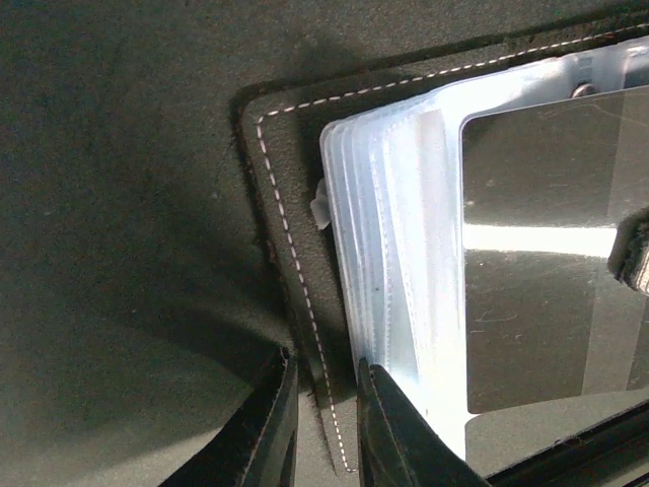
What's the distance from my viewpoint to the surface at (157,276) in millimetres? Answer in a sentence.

The surface at (157,276) lies at roughly 76 millimeters from the camera.

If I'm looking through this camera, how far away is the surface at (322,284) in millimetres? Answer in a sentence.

The distance between the camera and the surface at (322,284) comes out to 86 millimeters.

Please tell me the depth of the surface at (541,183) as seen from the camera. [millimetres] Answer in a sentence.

The surface at (541,183) is at a depth of 89 millimeters.

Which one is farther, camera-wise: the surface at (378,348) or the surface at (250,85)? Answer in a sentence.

When the surface at (378,348) and the surface at (250,85) are compared by camera distance, the farther is the surface at (378,348).

